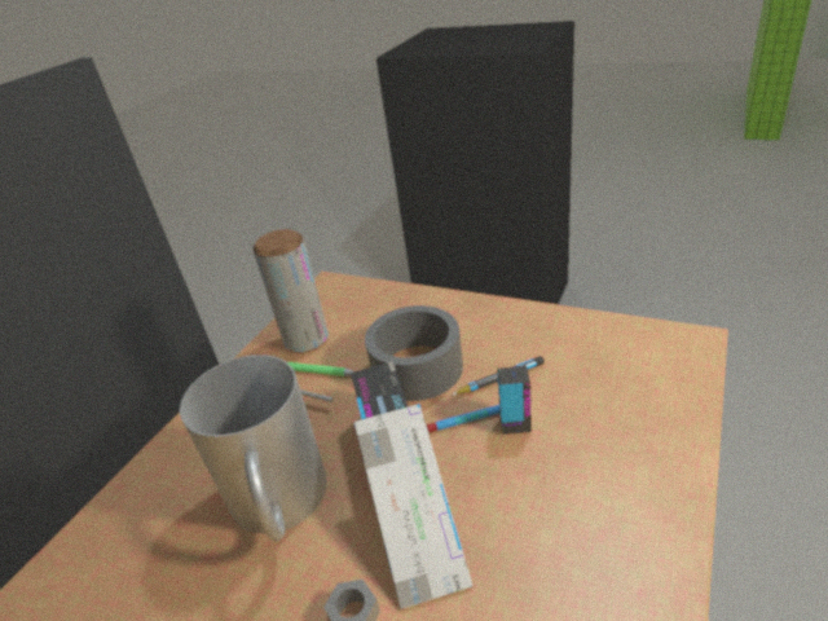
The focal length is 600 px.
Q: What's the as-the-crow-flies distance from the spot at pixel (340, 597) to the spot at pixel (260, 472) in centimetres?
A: 10.5
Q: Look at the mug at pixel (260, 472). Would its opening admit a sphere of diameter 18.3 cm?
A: no
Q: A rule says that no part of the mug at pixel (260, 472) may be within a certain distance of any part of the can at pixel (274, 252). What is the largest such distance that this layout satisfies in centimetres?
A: 14.2
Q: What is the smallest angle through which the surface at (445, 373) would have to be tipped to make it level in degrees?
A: 90
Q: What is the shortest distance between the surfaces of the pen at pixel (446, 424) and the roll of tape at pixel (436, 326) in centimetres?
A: 3.7
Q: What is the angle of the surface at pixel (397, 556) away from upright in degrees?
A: 56
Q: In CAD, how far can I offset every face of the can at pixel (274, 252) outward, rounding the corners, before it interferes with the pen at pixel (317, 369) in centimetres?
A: 2.0
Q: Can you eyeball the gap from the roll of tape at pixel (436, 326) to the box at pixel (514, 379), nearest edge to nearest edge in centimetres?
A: 6.4
